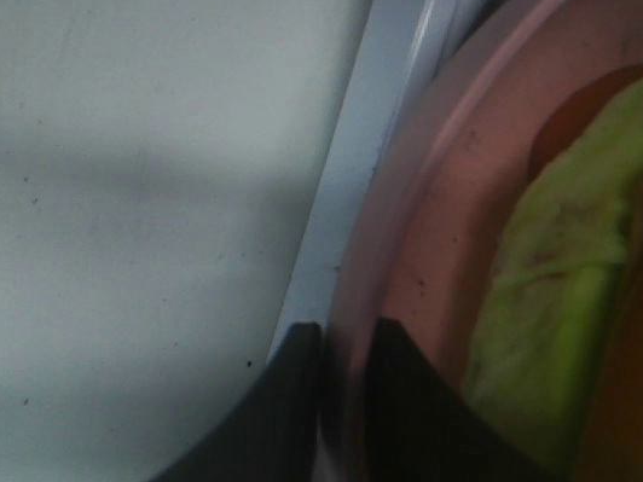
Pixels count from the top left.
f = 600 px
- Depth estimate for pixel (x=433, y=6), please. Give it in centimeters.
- It's roughly 13.7 centimeters from the lens.
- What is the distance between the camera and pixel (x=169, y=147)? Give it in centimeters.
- The depth is 17.3 centimeters.
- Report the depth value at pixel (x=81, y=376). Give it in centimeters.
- Roughly 18.3 centimeters from the viewpoint.
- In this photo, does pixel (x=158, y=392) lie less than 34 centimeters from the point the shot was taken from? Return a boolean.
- true
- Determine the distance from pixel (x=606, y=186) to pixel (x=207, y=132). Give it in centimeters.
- Around 10.7 centimeters.
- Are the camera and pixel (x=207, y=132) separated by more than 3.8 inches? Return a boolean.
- true
